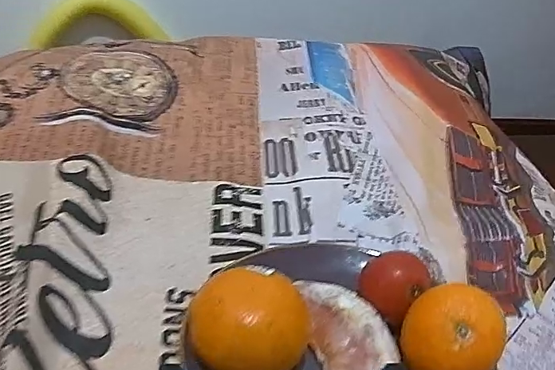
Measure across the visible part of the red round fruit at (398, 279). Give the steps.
Real span ~ 4.3 cm
Edge pixels: (373, 305), (419, 259)
Span in pixels = sqrt((419 - 373)**2 + (305 - 259)**2) = 65 px
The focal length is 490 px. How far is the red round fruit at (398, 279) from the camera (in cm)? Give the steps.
Distance = focal length * real span / span in pixels = 490 * 4.3 / 65 = 32.4 cm
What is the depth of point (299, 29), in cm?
130.6
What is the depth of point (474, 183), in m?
0.458
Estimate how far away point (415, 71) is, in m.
0.573
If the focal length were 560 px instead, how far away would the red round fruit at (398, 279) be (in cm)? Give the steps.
Distance = focal length * real span / span in pixels = 560 * 4.3 / 65 = 37.0 cm
